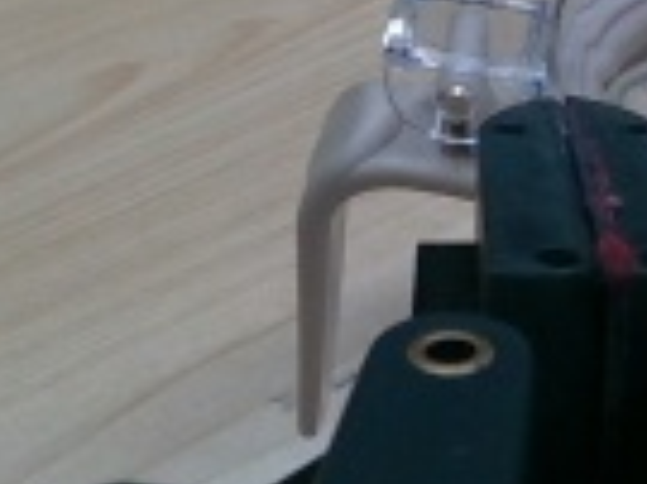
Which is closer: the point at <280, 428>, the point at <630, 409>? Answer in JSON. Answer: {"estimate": "point at <630, 409>"}
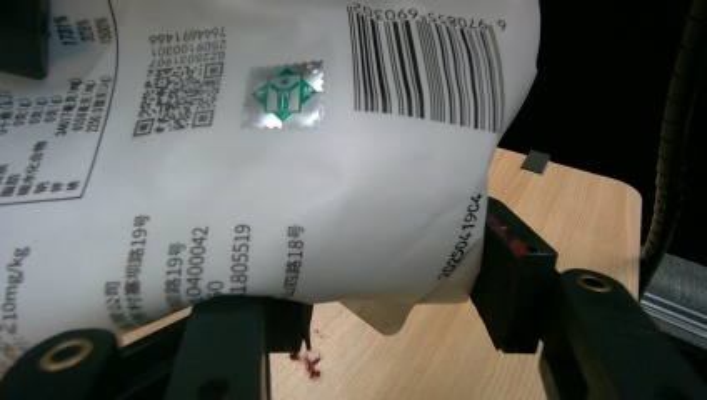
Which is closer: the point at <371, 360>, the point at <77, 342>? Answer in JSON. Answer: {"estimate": "point at <77, 342>"}
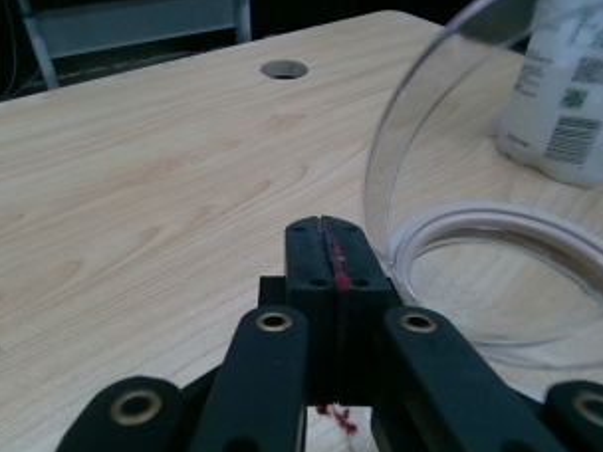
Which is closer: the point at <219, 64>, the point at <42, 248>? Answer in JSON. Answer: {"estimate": "point at <42, 248>"}
